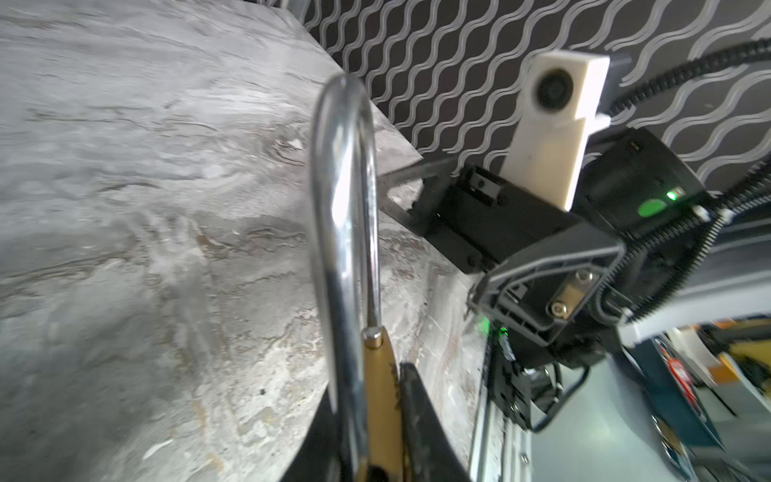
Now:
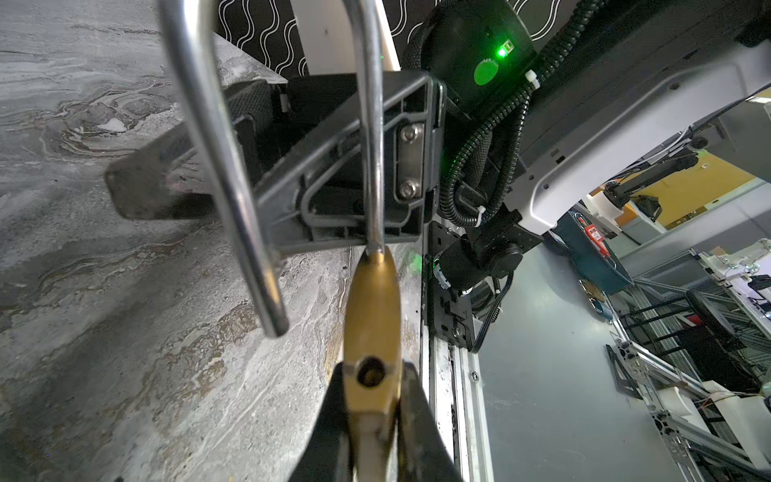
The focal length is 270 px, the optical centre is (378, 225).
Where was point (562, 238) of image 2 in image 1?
[638, 363]
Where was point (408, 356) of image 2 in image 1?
[466, 407]
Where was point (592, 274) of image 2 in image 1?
[669, 415]
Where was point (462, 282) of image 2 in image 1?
[528, 359]
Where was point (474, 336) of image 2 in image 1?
[532, 419]
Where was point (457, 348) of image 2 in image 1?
[511, 422]
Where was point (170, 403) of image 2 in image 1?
[298, 353]
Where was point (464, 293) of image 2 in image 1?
[526, 371]
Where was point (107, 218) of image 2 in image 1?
[283, 205]
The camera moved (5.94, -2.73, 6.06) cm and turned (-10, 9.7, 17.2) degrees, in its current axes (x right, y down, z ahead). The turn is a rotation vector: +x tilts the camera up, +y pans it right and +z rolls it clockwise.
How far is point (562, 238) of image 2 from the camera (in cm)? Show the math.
Same point in image 1: (638, 363)
Lens distortion: small, but non-square pixels can throw off triangulation
Depth by eye: about 70.5 cm
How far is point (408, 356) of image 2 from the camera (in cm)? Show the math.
Same point in image 1: (466, 407)
Lens distortion: small, but non-square pixels can throw off triangulation
Depth by eye: about 30.6 cm
